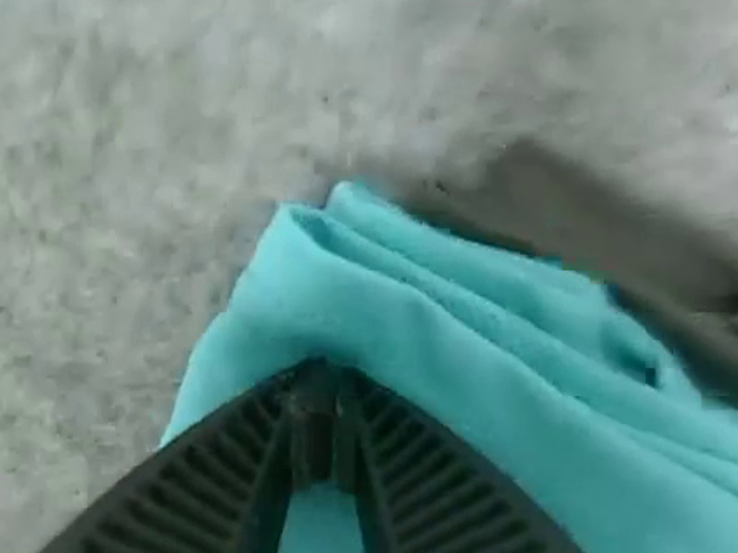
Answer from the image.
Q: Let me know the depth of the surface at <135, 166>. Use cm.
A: 12.8
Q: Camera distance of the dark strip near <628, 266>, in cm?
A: 12.9
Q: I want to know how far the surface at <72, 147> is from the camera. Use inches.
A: 4.9
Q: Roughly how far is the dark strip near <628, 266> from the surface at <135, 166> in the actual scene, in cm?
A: 8.2
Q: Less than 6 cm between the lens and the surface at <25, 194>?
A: no
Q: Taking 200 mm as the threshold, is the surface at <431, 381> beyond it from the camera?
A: no
